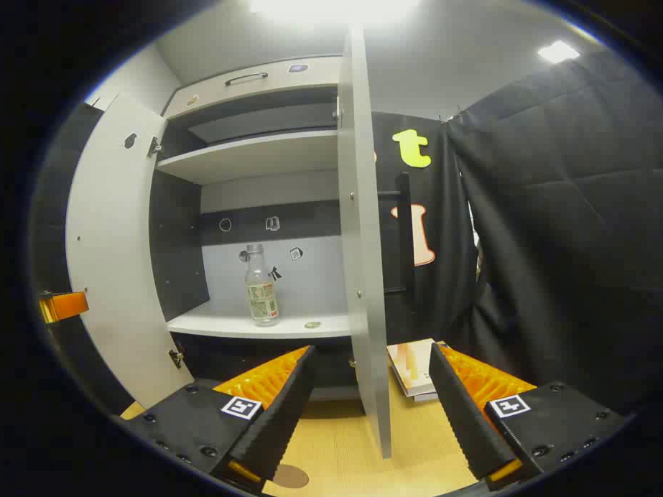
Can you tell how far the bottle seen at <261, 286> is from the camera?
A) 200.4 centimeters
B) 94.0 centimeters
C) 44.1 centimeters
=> C)
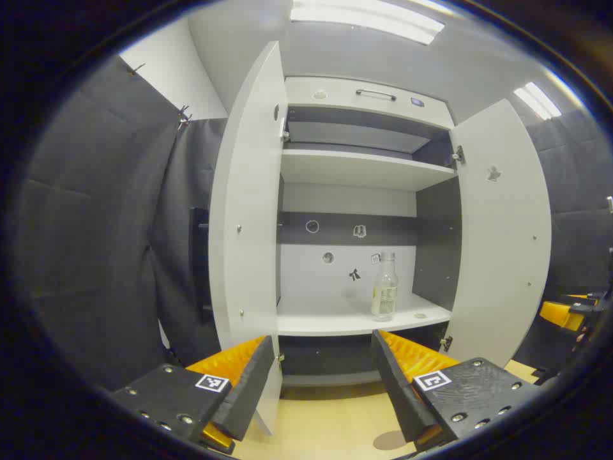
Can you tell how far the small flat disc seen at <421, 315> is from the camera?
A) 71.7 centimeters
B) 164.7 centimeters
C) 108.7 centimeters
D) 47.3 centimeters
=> D)
